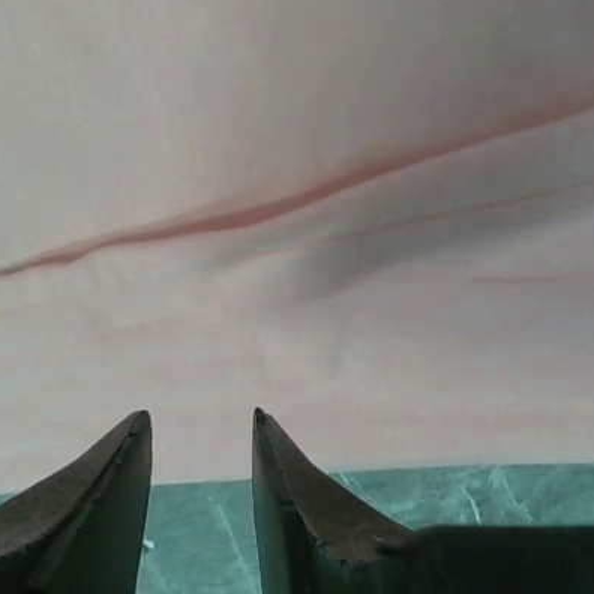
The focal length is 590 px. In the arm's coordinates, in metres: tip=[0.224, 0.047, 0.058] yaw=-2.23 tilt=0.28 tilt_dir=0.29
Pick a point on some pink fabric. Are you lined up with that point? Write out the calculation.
Pink fabric: pixel (386, 221)
Where the gripper would land: (239, 313)
Gap right in the image ≈ 0.038 m
Gap up in the image ≈ 0.037 m
Image right, in the arm's axes = (cos(yaw), sin(yaw)) = (cos(-2.23), sin(-2.23)) = (-0.612, -0.790)
Image up, in the arm's axes = (-sin(yaw), cos(yaw)) = (0.790, -0.612)
Move = gap right × image right + gap up × image up = 0.038 × (-0.612, -0.790) + 0.037 × (0.790, -0.612) = (0.006, -0.053) m
Goal = tip + move = (0.224, 0.047) + (0.006, -0.053) = (0.230, -0.006) m
Distance to move = √(0.006² + (-0.053)²) = 0.053 m
Lined up (within 0.02 m)? 0.053 ≥ 0.02, so no
